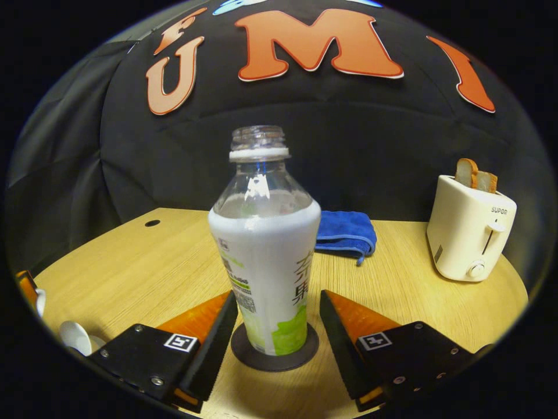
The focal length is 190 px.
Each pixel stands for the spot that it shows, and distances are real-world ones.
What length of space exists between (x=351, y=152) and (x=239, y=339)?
38.9 centimetres

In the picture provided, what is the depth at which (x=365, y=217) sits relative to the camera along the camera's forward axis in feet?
1.191

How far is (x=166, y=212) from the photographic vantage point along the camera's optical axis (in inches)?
22.13

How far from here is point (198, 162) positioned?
471mm

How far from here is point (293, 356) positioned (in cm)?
11.8

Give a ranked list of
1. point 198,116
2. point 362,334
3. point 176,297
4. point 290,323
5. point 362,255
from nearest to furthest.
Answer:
point 362,334 < point 290,323 < point 176,297 < point 362,255 < point 198,116

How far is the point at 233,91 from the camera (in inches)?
13.43

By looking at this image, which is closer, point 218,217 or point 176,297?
point 218,217

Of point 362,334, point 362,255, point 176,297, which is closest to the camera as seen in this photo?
point 362,334

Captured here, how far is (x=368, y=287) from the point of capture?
226 millimetres

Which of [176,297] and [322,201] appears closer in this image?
[176,297]

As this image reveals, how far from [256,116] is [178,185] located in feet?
1.146

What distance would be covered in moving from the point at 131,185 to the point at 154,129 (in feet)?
0.866

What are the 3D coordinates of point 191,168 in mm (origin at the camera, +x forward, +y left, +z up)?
(487, 251, 135)

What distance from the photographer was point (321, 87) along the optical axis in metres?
0.287

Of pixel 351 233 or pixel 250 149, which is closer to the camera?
pixel 250 149

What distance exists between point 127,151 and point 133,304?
585 millimetres

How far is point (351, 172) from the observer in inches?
14.38

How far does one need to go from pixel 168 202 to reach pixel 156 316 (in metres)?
0.495

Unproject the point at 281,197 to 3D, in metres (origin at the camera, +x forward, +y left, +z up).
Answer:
(0.081, -0.001, 0.006)

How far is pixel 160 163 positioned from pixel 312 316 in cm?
60.2

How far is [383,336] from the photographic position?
62 millimetres

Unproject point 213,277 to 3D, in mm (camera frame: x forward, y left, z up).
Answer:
(267, 104, -123)
